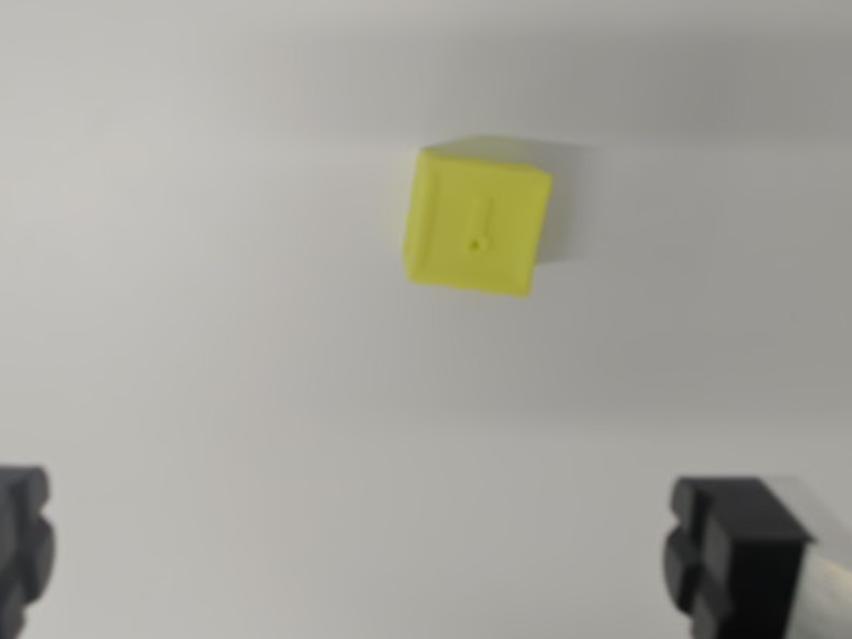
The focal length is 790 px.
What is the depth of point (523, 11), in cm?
36.4
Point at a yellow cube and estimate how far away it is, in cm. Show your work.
Pixel: (476, 210)
Endpoints: (410, 214), (539, 233)
Size in the image = sqrt((539 - 410)**2 + (233 - 214)**2) = 130 px
Real size ~ 5.6 cm
Depth = focal length * real size / size in the image = 790 * 5.6 / 130 = 34.0 cm
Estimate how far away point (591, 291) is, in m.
0.40
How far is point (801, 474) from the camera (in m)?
0.43
